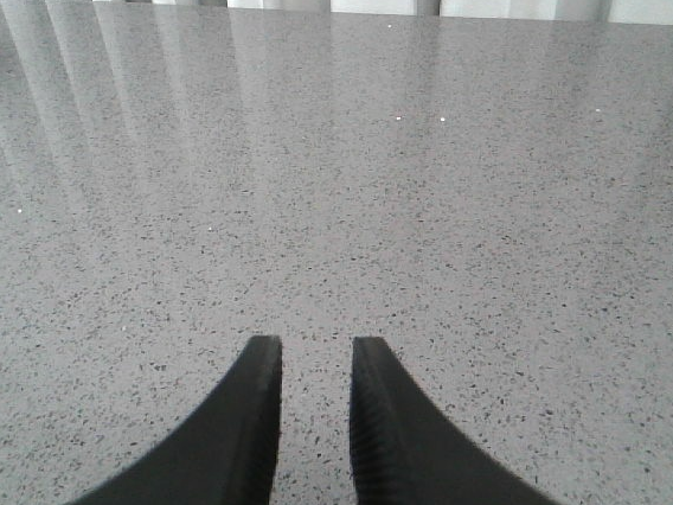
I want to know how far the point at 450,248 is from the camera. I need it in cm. about 36.7 cm
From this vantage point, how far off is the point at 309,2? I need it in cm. about 67.2 cm
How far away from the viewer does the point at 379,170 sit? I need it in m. about 0.430 m
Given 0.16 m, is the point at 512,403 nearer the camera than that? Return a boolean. false
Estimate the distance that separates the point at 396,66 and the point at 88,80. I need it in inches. about 11.7 in
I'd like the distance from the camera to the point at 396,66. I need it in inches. about 21.8 in
